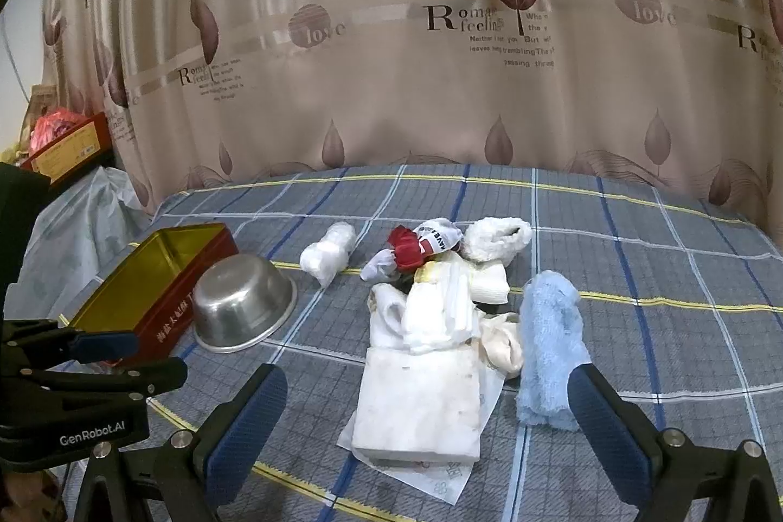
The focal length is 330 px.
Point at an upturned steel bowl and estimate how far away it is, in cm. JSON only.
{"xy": [242, 303], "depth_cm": 27.3}
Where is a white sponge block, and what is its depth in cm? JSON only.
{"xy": [422, 402], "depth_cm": 17.8}
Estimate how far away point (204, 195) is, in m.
0.605
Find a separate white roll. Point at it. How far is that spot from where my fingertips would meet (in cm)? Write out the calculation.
Where the fingertips would meet: pixel (430, 361), depth ≈ 12.9 cm
Separate white roll: pixel (328, 260), depth ≈ 32.3 cm
Ahead = object depth − fingertip depth = 32.3 − 12.9 = 19.4 cm
Right of the fingertips ≈ -10.0 cm
Down from the fingertips ≈ -4.6 cm
Straight-line distance = √(ahead² + right² + down²) = √(19.4² + (-10.0)² + (-4.6)²) = 22.3 cm
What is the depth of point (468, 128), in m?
0.485
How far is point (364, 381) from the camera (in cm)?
19.3
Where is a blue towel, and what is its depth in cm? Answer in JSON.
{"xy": [549, 352], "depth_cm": 19.4}
